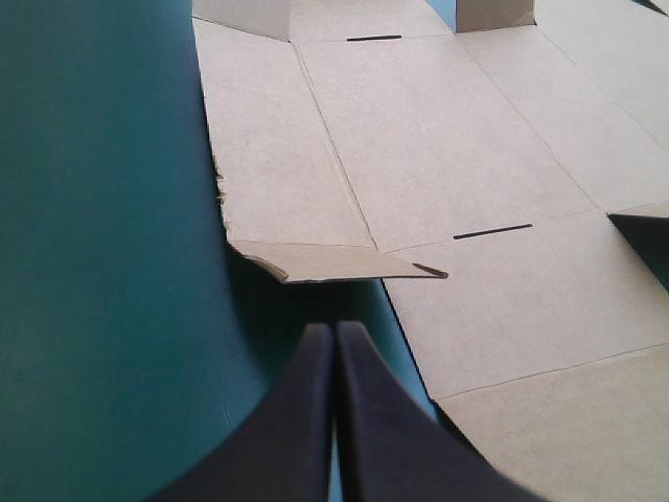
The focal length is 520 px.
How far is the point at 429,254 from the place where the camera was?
345mm

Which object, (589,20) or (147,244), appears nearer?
(147,244)

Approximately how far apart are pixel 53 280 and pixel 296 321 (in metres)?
0.15

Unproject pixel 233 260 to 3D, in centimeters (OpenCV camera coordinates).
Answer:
(-6.2, 2.3, 33.3)

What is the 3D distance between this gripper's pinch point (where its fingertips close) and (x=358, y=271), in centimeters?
14.6

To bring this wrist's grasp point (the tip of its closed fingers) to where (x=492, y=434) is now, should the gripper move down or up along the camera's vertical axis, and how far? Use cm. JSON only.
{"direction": "down", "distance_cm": 7.5}

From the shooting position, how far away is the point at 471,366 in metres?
0.29

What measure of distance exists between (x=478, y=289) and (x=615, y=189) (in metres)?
0.16

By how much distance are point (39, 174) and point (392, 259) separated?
0.26 metres

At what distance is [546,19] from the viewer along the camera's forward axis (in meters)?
0.59

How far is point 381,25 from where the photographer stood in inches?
22.13

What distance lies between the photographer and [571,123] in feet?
1.50

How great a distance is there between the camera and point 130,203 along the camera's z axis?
0.36 m

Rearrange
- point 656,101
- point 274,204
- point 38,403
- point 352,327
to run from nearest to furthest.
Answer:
point 352,327 → point 38,403 → point 274,204 → point 656,101

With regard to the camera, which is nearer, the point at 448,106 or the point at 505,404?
the point at 505,404

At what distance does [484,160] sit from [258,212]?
0.19 metres

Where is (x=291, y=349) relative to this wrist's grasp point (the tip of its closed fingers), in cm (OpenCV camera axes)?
(-2.4, 3.9, 17.2)

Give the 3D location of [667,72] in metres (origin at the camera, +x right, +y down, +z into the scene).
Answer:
(0.338, -0.153, 0.523)

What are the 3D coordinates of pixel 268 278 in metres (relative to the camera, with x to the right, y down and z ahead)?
(-0.039, 0.034, 0.325)

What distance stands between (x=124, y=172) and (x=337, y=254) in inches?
7.14

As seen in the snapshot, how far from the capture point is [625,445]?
0.27m

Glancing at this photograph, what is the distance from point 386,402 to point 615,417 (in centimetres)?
25.0

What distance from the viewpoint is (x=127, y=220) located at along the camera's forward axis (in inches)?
13.87

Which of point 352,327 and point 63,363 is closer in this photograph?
point 352,327

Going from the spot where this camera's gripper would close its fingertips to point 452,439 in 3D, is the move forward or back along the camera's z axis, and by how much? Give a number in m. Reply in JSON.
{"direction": "back", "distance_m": 0.047}

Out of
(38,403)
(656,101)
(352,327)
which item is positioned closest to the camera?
(352,327)

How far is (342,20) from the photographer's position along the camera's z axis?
1.853 feet
